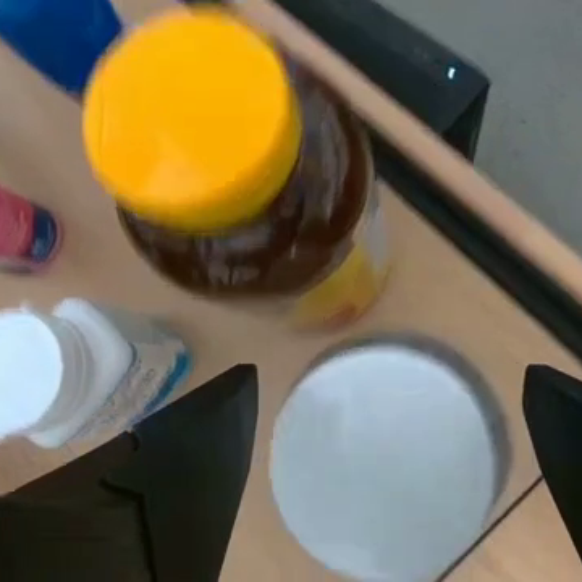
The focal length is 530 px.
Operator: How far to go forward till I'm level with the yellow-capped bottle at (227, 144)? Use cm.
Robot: About 1.9 centimeters
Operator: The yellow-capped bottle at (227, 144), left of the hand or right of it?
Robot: Left
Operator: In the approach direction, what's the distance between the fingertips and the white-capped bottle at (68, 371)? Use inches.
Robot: About 2.0 inches
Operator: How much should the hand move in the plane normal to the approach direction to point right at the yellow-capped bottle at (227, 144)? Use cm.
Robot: Left 3.6 centimeters, then up 4.6 centimeters
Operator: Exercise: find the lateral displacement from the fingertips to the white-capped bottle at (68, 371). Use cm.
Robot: Left 9.9 centimeters
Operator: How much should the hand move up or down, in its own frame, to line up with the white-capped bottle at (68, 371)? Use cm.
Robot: Down 2.6 centimeters
